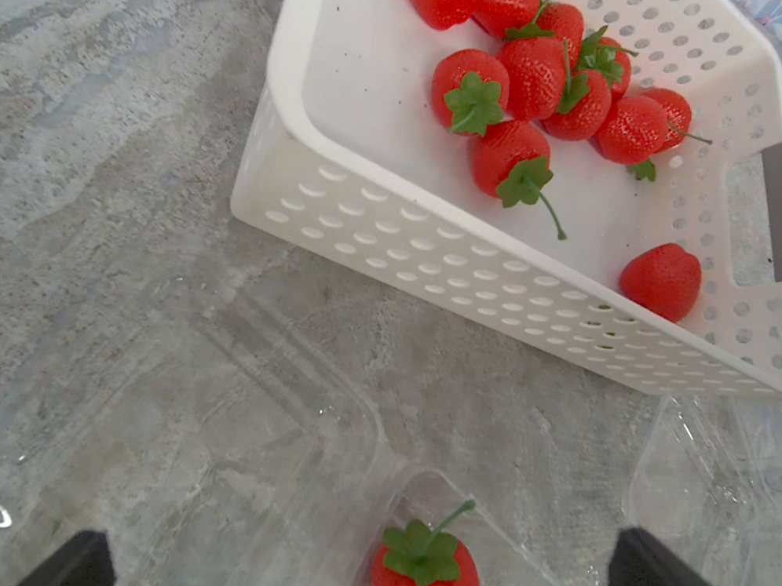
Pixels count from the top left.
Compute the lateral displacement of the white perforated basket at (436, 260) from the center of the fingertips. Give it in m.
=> right 0.027 m
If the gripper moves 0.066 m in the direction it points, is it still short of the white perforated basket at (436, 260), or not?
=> yes
